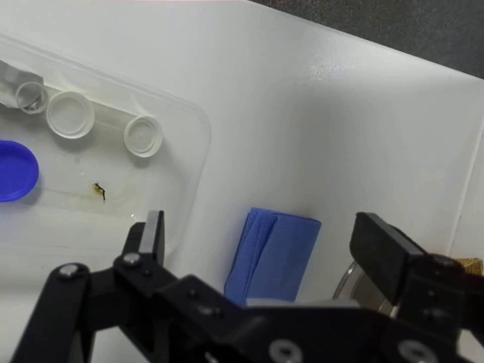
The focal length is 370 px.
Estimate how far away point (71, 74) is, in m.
0.256
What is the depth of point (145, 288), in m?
0.104
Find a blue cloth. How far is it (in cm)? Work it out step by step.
Location: (280, 235)
Edges: (259, 298), (286, 214)
Size in pixels = sqrt((286 - 259)**2 + (298 - 214)**2) = 88 px
Physical size ~ 9.5 cm
Depth = focal length * physical size / size in pixels = 370 * 9.5 / 88 = 39.9 cm
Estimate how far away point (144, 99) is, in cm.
29.0
